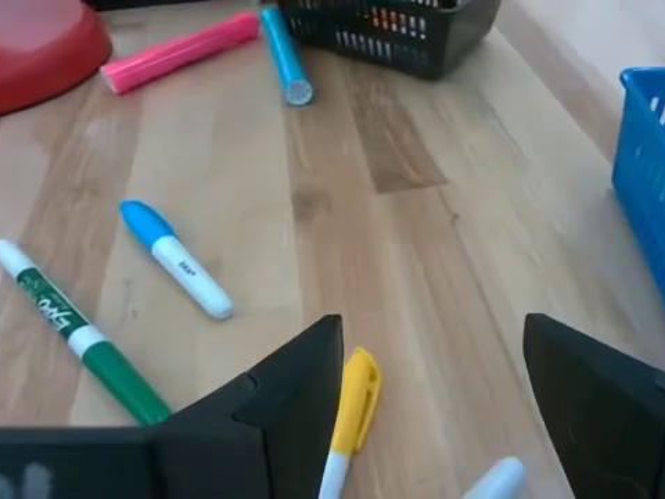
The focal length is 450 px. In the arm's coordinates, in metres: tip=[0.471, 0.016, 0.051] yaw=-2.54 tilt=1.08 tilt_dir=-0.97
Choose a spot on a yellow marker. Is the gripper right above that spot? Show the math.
Yellow marker: at (359, 392)
Going straight down, the gripper lands at: (419, 427)
Gap right in the image ≈ -0.021 m
Gap up in the image ≈ 0.008 m
Image right, in the arm's axes = (cos(yaw), sin(yaw)) = (cos(-2.54), sin(-2.54)) = (-0.824, -0.566)
Image up, in the arm's axes = (-sin(yaw), cos(yaw)) = (0.566, -0.824)
Move = gap right × image right + gap up × image up = -0.021 × (-0.824, -0.566) + 0.008 × (0.566, -0.824) = (0.022, 0.005) m
New position = tip + move = (0.471, 0.016) + (0.022, 0.005) = (0.493, 0.021) m
Length of the move = √(0.022² + 0.005²) = 0.023 m
Lined up (within 0.02 m)? 0.023 ≥ 0.02, so no
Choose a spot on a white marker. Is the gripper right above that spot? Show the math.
White marker: at (154, 230)
Going straight down, the gripper lands at: (419, 427)
Gap right in the image ≈ -0.119 m
Gap up in the image ≈ 0.083 m
Image right, in the arm's axes = (cos(yaw), sin(yaw)) = (cos(-2.54), sin(-2.54)) = (-0.824, -0.566)
Image up, in the arm's axes = (-sin(yaw), cos(yaw)) = (0.566, -0.824)
Move = gap right × image right + gap up × image up = -0.119 × (-0.824, -0.566) + 0.083 × (0.566, -0.824) = (0.145, -0.001) m
New position = tip + move = (0.471, 0.016) + (0.145, -0.001) = (0.616, 0.015) m
Length of the move = √(0.145² + (-0.001)²) = 0.145 m
Lined up (within 0.02 m)? 0.145 ≥ 0.02, so no
